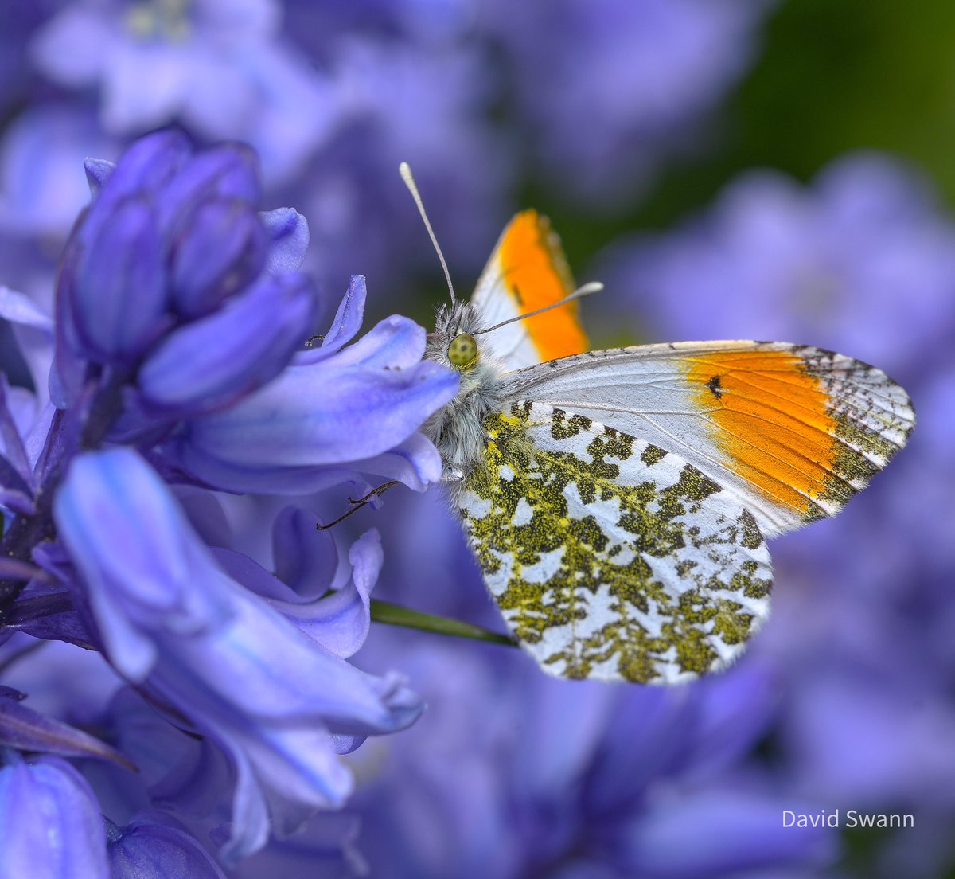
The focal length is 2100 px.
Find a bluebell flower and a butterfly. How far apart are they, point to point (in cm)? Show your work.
Bluebell flower: at (215, 646), depth ~ 9.0 cm
Butterfly: at (639, 468), depth ~ 12.4 cm
Difference in the image plane ~ 2.2 cm
Depth difference = 12.4 - 9.0 = 3.4 cm
Distance = sqrt(difference in the image plane**2 + depth difference**2) = sqrt(2.2**2 + 3.4**2) = 4.0 cm
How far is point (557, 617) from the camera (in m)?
0.117
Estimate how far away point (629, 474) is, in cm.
12.4
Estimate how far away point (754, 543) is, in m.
0.122
